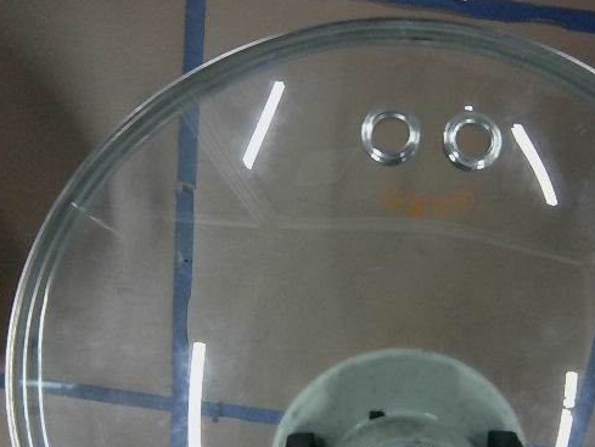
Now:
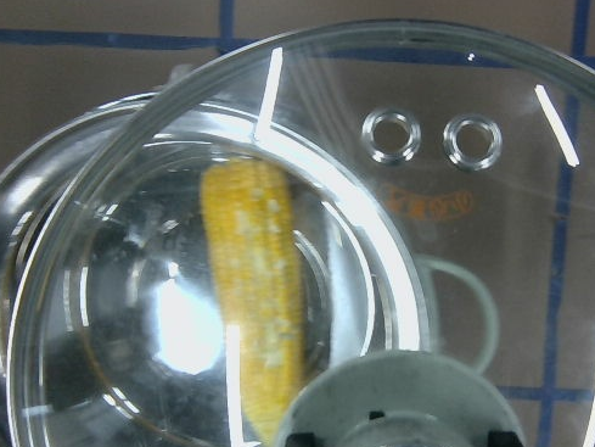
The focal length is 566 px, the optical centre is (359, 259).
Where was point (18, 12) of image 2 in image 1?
out of view
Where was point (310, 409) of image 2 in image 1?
moved
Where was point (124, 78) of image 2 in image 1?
out of view
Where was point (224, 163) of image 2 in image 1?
out of view
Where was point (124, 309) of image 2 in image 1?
out of view
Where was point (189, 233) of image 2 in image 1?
out of view
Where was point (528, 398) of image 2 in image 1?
[157, 408]
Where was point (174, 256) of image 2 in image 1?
out of view
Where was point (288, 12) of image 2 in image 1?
out of view
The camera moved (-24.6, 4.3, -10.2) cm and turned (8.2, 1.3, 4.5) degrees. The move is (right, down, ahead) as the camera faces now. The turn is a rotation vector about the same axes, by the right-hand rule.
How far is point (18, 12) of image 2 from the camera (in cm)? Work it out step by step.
Match in image 1: out of view, so can't triangulate
Depth ~ 38.6 cm
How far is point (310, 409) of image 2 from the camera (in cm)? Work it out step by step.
Match in image 1: it moved, so can't triangulate
Depth ~ 15.2 cm
